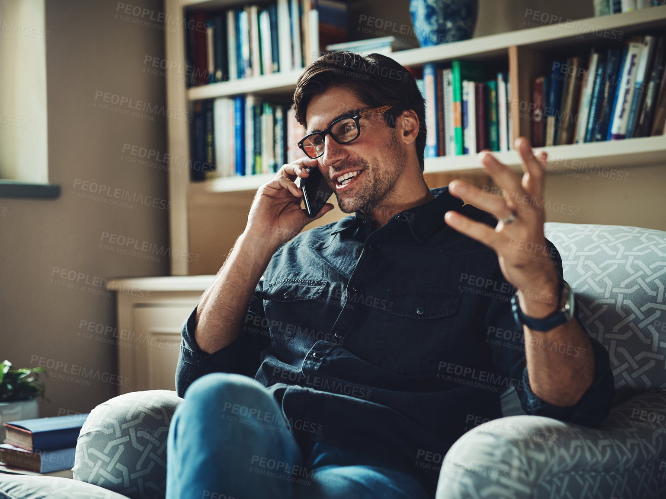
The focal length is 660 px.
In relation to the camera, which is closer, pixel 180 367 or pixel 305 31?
pixel 180 367

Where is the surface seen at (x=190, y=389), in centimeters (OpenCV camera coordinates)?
(-19, 19, 89)

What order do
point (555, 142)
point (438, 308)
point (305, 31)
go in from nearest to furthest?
1. point (438, 308)
2. point (555, 142)
3. point (305, 31)

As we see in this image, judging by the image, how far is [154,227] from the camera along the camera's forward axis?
2.46 metres

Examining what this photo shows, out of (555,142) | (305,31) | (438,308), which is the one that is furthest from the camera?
(305,31)

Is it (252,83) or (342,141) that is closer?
(342,141)

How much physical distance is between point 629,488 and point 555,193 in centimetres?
119

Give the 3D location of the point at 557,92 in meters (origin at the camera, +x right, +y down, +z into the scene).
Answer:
(0.59, -0.41, 1.75)

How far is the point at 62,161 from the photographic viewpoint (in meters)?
2.17

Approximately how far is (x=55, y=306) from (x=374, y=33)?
140 cm

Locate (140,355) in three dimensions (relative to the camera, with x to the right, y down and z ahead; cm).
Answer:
(-65, 36, 219)

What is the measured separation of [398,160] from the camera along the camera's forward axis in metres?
1.36

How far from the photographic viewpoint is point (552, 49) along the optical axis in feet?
5.94

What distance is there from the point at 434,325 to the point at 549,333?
30cm

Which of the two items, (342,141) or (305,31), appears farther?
(305,31)

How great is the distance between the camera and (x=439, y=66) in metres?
1.90

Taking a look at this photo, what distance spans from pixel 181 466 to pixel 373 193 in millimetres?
680

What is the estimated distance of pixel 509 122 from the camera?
1779 millimetres

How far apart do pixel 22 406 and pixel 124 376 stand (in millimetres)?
470

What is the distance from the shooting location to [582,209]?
76.1 inches

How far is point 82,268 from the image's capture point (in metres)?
2.23

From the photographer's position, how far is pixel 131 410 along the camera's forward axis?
1.15 m

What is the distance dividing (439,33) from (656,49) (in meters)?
0.56
